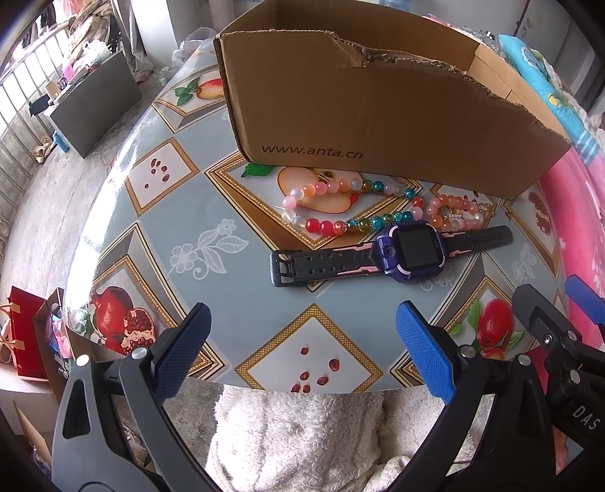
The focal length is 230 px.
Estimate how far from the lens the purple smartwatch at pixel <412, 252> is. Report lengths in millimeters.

145 millimeters.

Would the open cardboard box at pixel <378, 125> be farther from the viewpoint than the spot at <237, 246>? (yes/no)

No.

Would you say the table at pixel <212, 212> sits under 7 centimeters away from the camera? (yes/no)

No.

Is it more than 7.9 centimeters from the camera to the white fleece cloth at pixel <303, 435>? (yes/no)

Yes.

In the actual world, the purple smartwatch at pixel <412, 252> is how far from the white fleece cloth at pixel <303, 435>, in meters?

0.156 meters.

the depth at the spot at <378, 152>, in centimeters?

16.1 centimeters.

